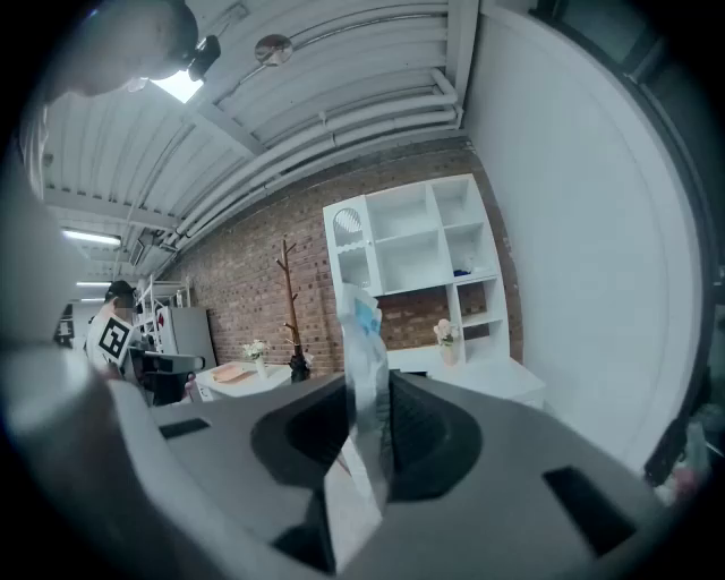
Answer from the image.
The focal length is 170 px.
| distance from camera to pixel [451, 335] | 3 feet |
| pixel [232, 263] to pixel [250, 306] dist | 2 feet |
| distance camera to pixel [410, 273] | 4 feet |
| pixel [250, 306] depth | 5 feet |
